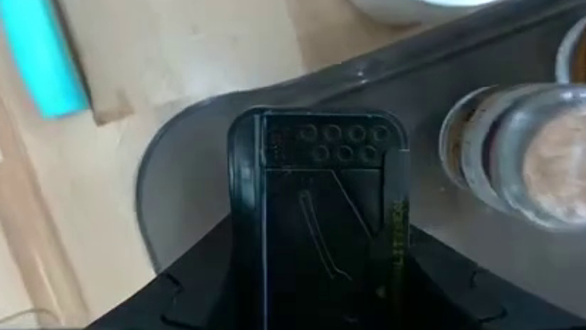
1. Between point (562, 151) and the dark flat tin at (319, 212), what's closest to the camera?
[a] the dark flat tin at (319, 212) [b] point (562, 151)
a
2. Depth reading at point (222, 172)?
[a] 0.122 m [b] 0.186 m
b
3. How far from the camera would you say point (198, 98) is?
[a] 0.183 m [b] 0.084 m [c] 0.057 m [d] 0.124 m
a
